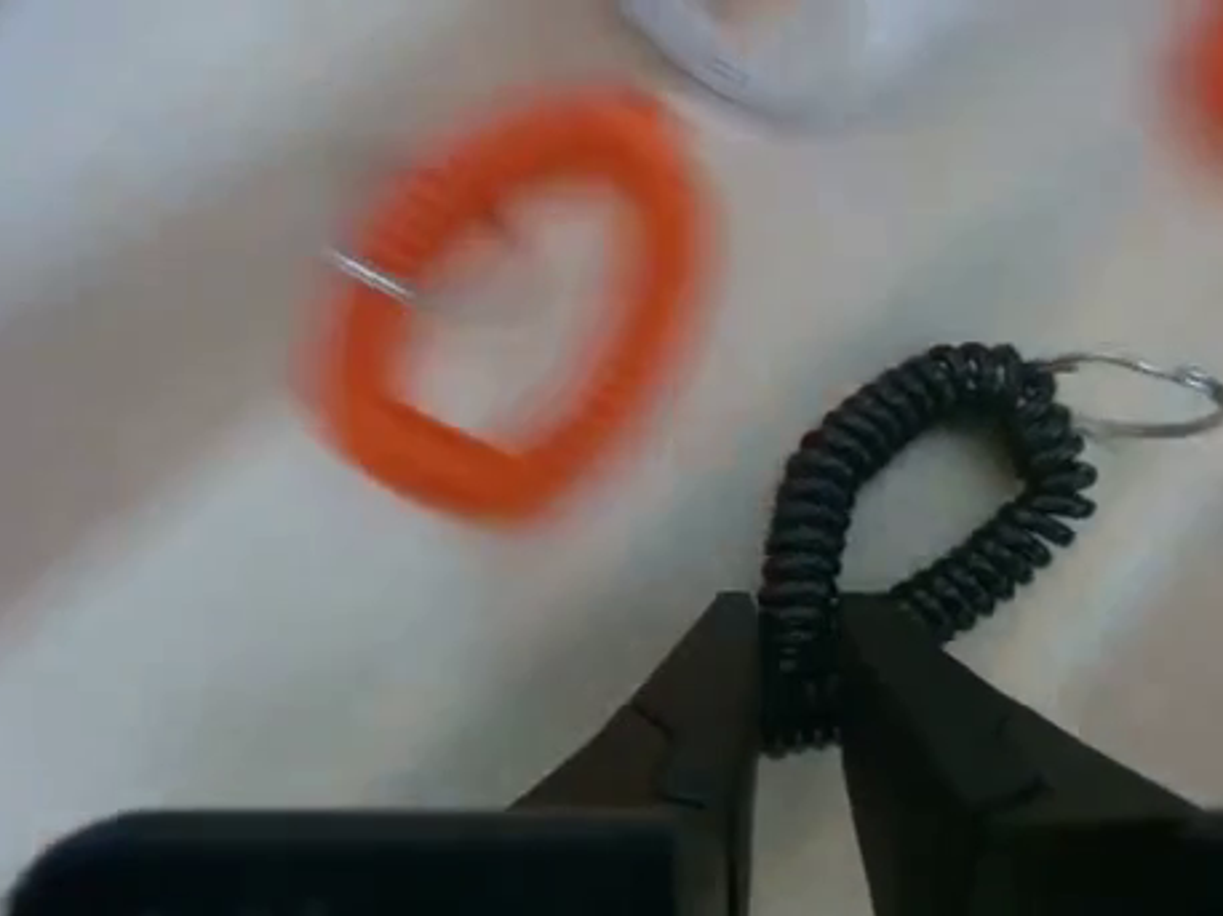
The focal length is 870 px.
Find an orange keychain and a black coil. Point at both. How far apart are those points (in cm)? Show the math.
Orange keychain: pixel (594, 137), depth ≈ 10.2 cm
Black coil: pixel (973, 383), depth ≈ 10.3 cm
Offset across the image ≈ 5.3 cm
Depth offset = 10.3 - 10.2 = 0.1 cm
Straight-line distance = sqrt(offset across the image^2 + depth offset^2) = sqrt(5.3^2 + 0.1^2) = 5.3 cm
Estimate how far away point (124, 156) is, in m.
0.095
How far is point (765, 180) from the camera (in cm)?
10.5
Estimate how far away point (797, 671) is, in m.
0.098
